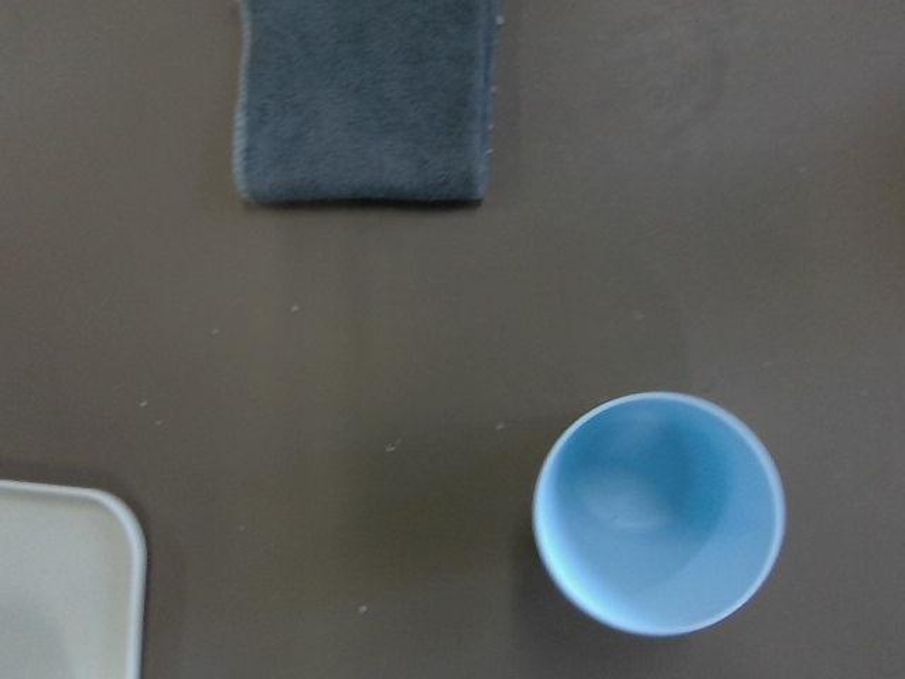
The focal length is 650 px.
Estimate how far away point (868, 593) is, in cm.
27.3
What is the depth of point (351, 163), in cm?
31.0
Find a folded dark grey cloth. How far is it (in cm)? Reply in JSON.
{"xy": [368, 99], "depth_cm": 31.2}
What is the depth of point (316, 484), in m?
0.321
